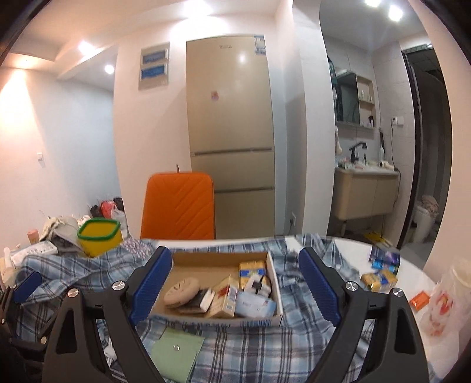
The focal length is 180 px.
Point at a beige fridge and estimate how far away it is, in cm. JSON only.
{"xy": [228, 80], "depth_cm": 93.0}
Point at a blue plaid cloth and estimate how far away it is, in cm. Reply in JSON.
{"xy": [228, 353], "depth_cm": 19.9}
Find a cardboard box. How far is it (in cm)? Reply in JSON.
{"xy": [210, 267], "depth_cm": 40.5}
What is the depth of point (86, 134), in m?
2.09
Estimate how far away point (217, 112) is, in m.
0.99
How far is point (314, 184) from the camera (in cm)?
121.8
